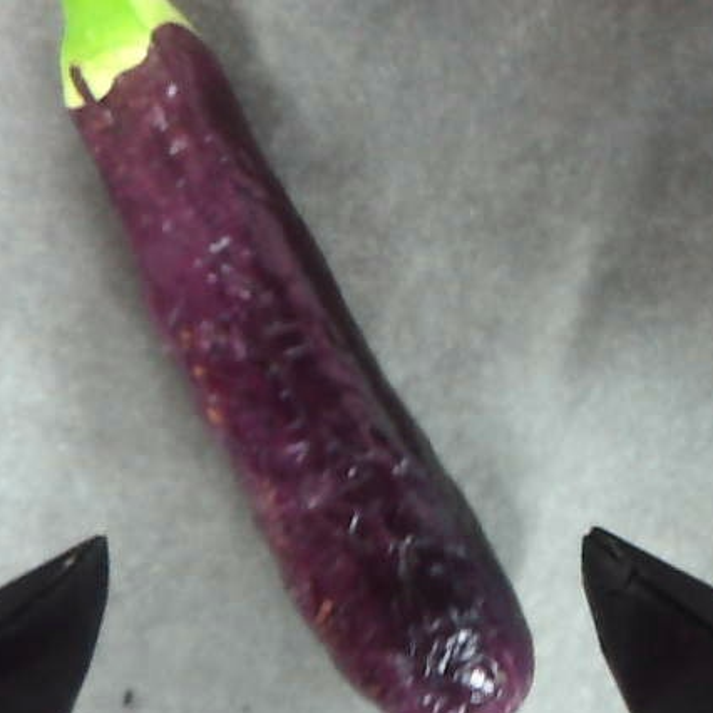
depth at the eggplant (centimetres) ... 14.3
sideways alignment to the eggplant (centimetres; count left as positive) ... 0.8
